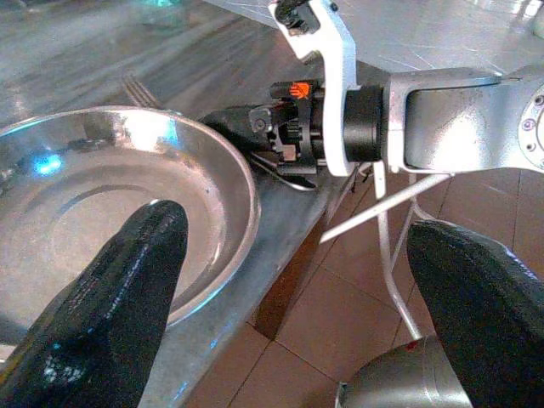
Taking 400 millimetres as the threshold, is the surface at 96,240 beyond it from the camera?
No
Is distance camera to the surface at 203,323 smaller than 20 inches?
Yes
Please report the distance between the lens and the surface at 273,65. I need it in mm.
371 millimetres or so.
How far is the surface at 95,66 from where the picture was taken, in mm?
I'd say 324 millimetres.
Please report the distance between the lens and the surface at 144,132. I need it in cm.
23.6 centimetres.
